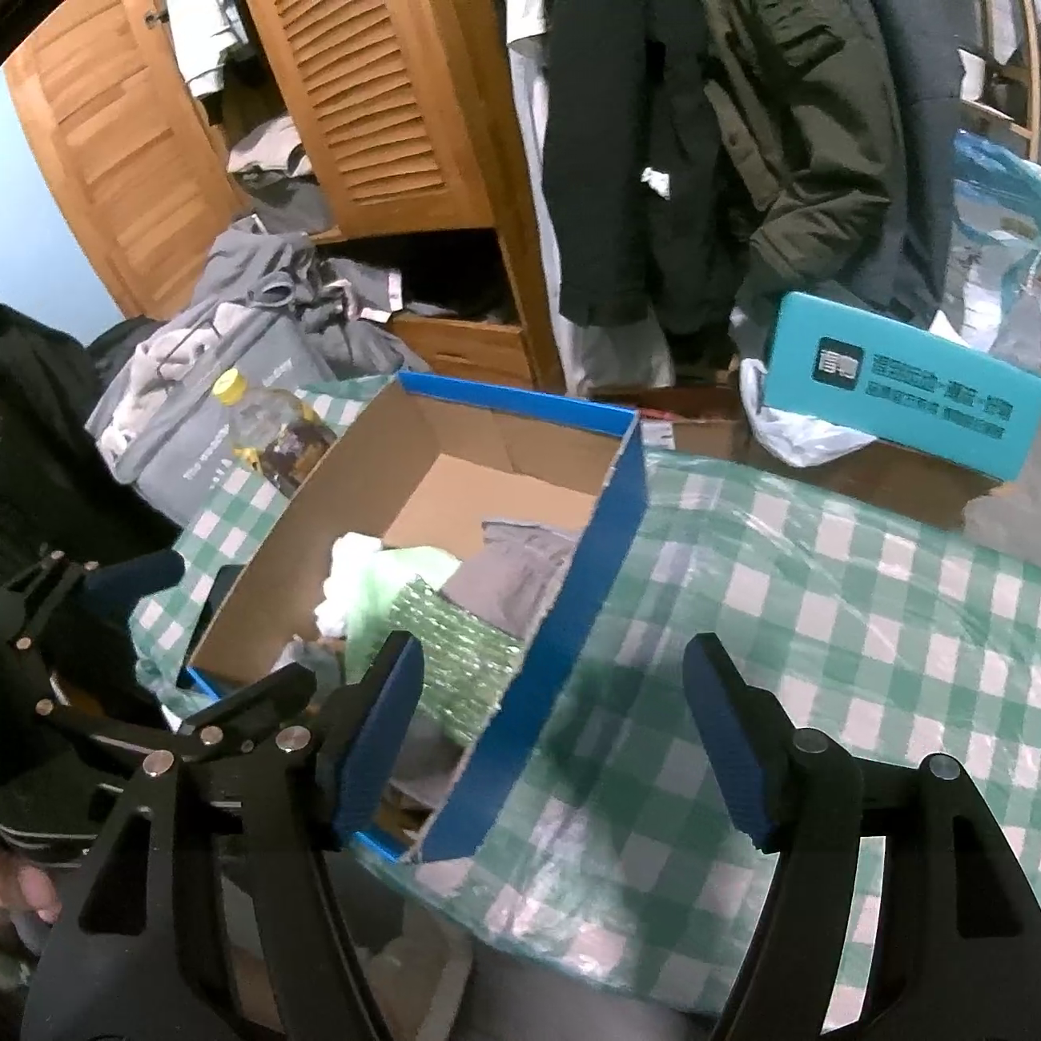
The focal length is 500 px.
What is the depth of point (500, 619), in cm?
31.1
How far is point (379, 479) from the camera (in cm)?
43.0
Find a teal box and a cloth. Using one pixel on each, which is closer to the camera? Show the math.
Teal box: at (848, 367), depth ≈ 44.1 cm
Cloth: at (505, 583), depth ≈ 32.1 cm
Compare the depths: 32.1 < 44.1
Closer: cloth
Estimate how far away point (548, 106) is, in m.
0.440
